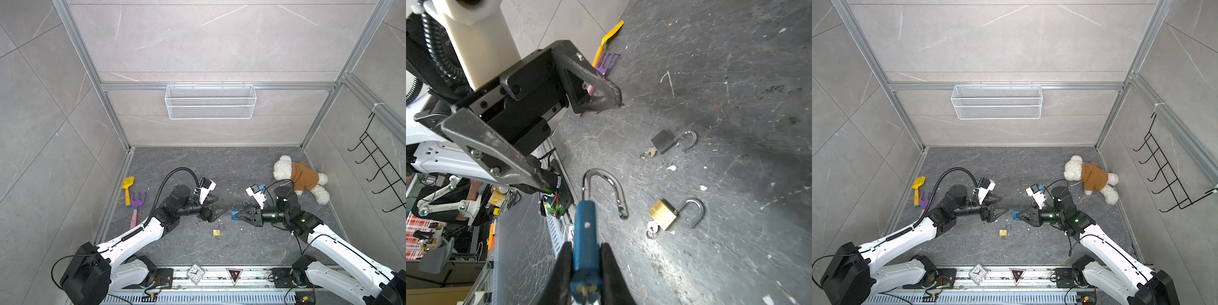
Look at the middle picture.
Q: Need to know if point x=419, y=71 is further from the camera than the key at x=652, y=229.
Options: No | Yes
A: No
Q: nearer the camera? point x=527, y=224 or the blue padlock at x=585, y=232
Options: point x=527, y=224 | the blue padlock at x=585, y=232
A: the blue padlock at x=585, y=232
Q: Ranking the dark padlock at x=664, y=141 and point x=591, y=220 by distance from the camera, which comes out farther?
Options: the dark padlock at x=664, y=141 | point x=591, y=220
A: the dark padlock at x=664, y=141
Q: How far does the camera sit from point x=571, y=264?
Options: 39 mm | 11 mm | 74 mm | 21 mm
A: 74 mm
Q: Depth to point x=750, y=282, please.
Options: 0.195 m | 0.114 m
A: 0.195 m
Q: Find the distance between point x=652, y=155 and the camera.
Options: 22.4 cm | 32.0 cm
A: 32.0 cm
